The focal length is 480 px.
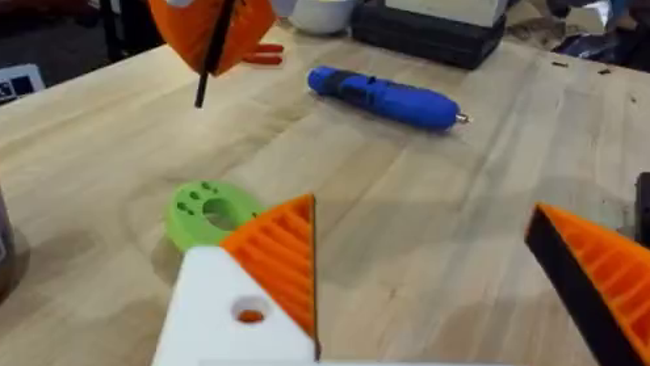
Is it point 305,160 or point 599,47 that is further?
point 599,47

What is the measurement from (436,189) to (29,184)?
40.9 cm

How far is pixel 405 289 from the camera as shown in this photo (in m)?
0.39

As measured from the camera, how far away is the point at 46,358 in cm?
30.8

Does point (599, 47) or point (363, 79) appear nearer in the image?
point (363, 79)

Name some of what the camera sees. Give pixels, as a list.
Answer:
- thin black pin (200, 92)

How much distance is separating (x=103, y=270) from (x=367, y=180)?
269 millimetres

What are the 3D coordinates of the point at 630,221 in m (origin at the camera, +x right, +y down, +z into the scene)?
(0.306, 0.038, 0.488)

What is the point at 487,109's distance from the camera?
677 mm

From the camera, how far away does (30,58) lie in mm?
2957

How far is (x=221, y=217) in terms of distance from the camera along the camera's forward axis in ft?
1.40

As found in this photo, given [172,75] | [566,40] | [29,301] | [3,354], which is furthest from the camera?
[566,40]

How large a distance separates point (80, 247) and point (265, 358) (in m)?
0.34

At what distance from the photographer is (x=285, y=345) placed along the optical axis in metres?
0.12

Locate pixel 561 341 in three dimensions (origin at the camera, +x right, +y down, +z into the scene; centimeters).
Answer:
(17.4, 11.7, 35.6)

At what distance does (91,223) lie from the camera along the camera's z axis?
0.42m

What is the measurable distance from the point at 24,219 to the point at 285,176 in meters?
0.24

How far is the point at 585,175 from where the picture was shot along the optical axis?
553mm
